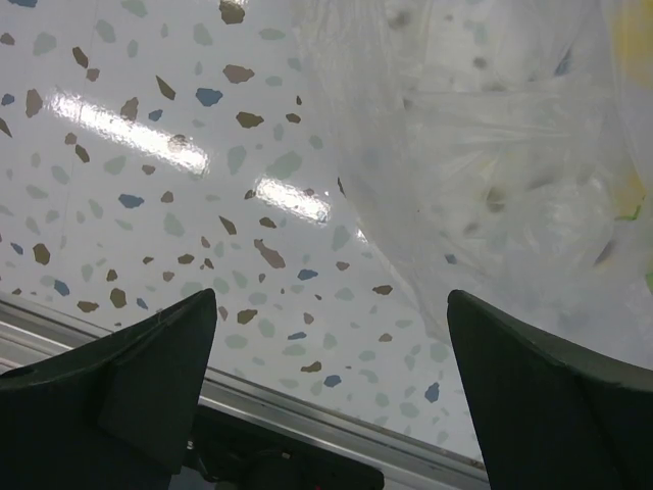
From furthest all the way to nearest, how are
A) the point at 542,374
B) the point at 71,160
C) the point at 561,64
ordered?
the point at 71,160 > the point at 561,64 > the point at 542,374

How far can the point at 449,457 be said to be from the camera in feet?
1.27

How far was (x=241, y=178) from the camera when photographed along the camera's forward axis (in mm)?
300

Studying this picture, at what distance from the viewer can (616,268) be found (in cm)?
30.6

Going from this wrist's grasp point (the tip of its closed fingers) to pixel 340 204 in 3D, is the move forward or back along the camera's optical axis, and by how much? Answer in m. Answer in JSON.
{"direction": "forward", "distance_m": 0.153}

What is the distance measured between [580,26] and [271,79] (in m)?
0.20

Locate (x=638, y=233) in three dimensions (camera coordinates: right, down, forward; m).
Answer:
(0.226, -0.013, 0.296)

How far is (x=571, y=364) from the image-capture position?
84 millimetres

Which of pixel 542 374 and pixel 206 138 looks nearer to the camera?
pixel 542 374

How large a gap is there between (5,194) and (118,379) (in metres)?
0.33

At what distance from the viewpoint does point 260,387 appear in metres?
0.36

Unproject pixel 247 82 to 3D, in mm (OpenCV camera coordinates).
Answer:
(-60, -117, 276)

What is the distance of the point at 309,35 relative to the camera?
0.866ft

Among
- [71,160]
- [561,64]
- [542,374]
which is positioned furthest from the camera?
[71,160]

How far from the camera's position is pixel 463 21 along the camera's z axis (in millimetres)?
256

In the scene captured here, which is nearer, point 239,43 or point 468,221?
point 239,43

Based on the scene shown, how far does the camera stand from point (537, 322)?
0.33 meters

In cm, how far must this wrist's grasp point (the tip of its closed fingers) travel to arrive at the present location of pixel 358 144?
16.7

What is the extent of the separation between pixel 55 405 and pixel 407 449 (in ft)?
1.24

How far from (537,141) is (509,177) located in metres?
0.03

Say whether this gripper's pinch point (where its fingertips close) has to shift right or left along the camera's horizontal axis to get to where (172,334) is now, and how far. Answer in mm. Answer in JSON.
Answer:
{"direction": "left", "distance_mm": 42}

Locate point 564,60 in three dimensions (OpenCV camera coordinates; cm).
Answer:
(15.1, -12.5, 26.0)

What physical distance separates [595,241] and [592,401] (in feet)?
0.93

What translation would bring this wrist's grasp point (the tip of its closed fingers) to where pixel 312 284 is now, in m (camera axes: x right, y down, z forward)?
(-0.016, 0.009, 0.177)

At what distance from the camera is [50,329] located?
14.02 inches

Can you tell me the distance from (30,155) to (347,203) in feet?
0.80

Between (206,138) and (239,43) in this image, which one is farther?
(206,138)
